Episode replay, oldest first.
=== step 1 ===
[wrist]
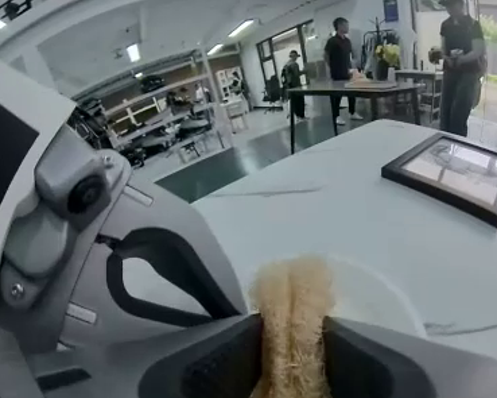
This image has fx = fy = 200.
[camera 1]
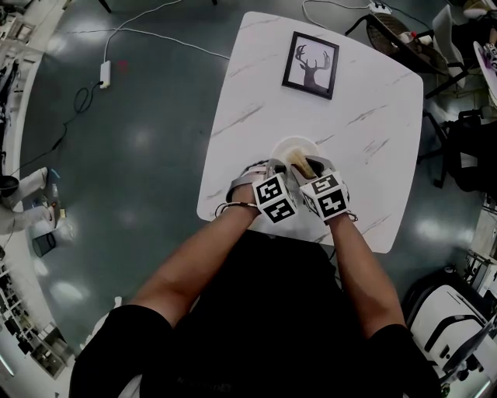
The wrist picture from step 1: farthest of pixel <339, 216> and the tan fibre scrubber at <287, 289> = pixel <339, 216>
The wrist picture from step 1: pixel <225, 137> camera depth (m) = 3.592
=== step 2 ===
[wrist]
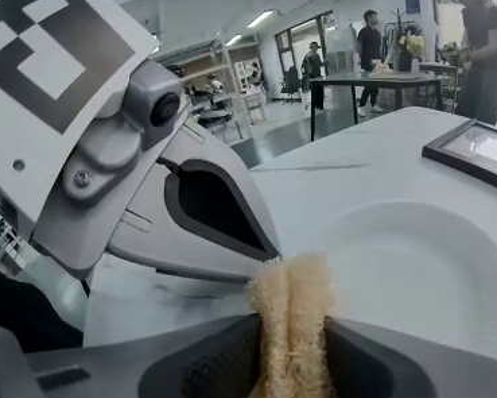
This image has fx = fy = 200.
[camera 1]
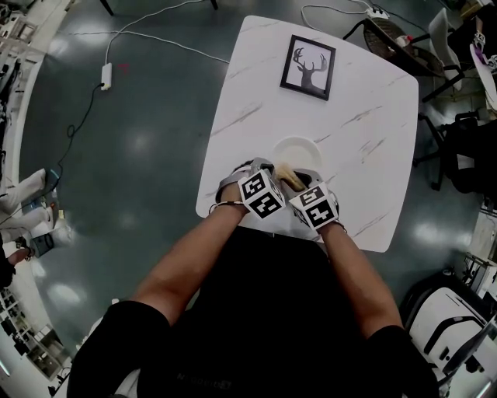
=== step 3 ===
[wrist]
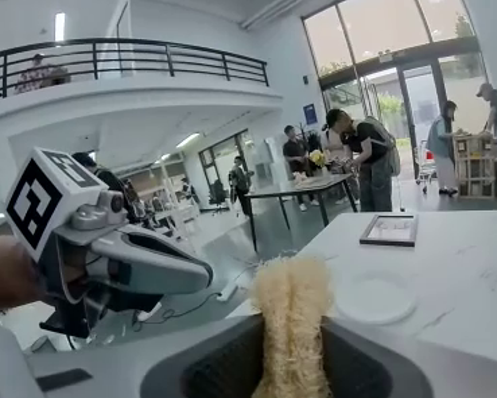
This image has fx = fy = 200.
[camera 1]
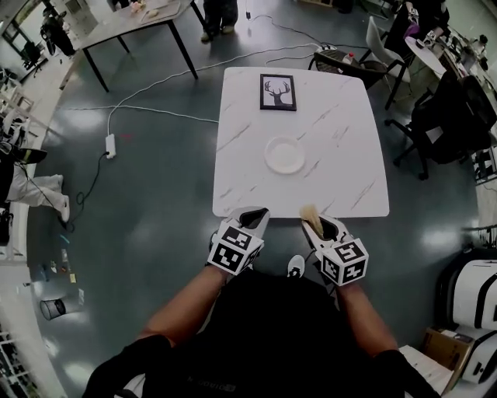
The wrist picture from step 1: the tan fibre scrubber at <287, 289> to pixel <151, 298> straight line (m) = 0.152
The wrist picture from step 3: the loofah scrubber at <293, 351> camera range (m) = 0.079
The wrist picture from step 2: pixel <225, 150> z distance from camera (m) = 0.143
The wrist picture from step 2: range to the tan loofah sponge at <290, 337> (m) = 0.081
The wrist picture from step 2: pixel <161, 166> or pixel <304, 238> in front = pixel <161, 166>
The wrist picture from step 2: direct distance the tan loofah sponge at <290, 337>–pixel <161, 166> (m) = 0.109
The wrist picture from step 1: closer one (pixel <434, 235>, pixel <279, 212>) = pixel <434, 235>
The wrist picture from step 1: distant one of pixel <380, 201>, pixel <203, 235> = pixel <380, 201>
